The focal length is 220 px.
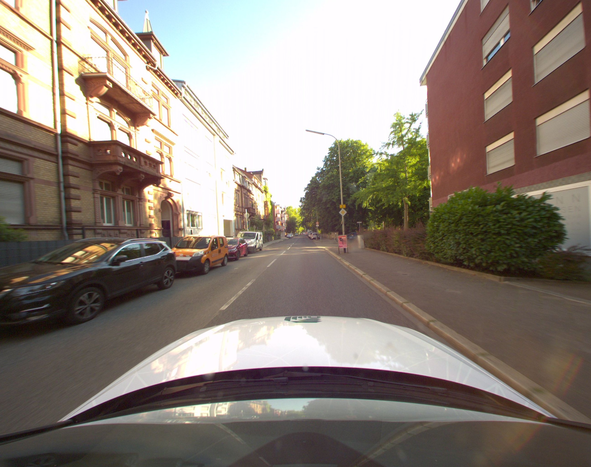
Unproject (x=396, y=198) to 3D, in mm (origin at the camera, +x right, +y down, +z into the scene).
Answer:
(9380, -3180, 21462)

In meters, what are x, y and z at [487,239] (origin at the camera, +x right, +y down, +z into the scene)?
(5.00, 0.20, 5.89)

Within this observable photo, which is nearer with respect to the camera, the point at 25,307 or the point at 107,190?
the point at 25,307

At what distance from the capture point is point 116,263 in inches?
200

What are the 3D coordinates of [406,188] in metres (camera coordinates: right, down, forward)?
(10.39, -4.16, 21.58)

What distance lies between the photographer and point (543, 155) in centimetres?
838

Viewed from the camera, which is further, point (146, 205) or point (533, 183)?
point (146, 205)

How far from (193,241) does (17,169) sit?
20.7ft

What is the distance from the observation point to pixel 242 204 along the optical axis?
120 feet

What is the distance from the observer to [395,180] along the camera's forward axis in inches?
921

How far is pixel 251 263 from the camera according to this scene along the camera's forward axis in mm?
12055

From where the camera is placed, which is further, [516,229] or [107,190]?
[107,190]

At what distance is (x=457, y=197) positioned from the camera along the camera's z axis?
7342 millimetres

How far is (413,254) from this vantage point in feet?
33.8

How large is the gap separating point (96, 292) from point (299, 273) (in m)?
5.68

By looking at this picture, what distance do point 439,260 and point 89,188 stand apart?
15.6 m

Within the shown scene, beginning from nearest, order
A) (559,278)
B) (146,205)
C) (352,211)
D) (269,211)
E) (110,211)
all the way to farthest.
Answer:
(559,278)
(110,211)
(146,205)
(352,211)
(269,211)

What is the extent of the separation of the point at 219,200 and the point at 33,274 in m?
22.7

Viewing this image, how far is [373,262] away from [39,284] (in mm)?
10189

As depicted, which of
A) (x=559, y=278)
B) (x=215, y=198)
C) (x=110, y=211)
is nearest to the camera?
(x=559, y=278)

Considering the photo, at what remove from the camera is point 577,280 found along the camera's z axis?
5.29 meters

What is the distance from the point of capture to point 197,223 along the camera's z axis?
21.1m

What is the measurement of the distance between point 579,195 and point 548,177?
1.31 meters
